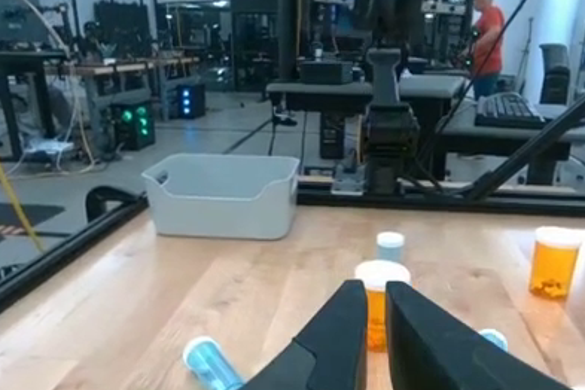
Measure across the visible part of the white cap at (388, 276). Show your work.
Physical size: about 4.6 cm
Endpoints: (355, 276), (410, 276)
Size in the image = 410 - 355 = 55 px
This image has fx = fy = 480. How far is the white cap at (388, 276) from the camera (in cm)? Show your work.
Distance from the camera = focal length * physical size / size in the image = 480 * 4.6 / 55 = 40.1 cm
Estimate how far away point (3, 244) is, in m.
2.587
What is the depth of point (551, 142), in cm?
69.9
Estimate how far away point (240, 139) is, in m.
4.607
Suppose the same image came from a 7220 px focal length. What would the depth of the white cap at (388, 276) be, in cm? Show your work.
Distance from the camera = focal length * physical size / size in the image = 7220 * 4.6 / 55 = 603.9 cm
